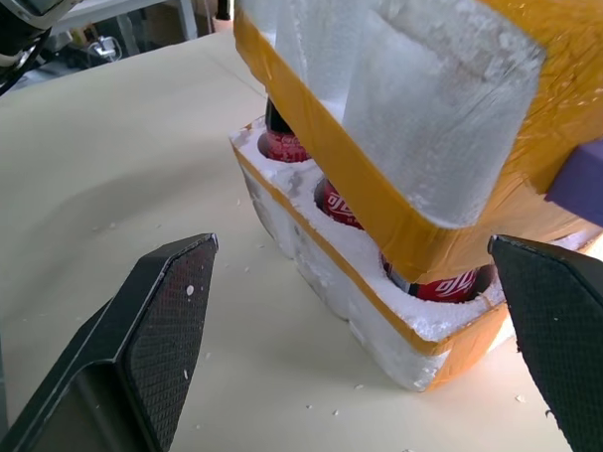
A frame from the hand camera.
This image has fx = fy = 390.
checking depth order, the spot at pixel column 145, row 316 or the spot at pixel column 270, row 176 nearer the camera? spot at pixel column 145, row 316
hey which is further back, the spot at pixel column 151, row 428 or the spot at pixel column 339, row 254 spot at pixel column 339, row 254
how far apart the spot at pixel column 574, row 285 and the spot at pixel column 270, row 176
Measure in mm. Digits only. 206
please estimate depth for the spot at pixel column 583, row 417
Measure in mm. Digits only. 67
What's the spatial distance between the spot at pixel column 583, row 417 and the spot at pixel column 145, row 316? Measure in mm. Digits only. 76
